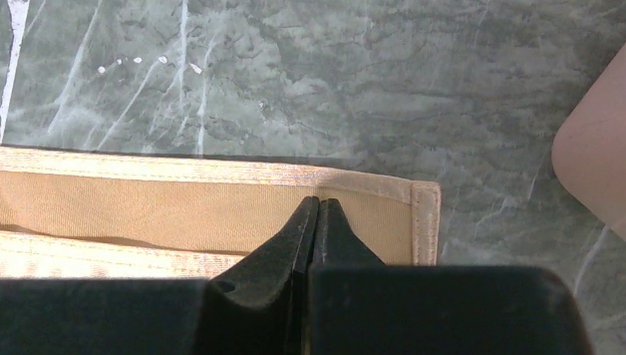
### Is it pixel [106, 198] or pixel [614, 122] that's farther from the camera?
Pixel [106, 198]

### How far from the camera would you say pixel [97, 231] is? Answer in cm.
16.0cm

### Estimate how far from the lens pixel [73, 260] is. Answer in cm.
16.2cm

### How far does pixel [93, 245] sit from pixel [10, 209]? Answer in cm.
3.2cm

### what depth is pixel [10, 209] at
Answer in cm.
16.1cm

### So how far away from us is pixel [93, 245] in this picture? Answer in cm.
16.1cm

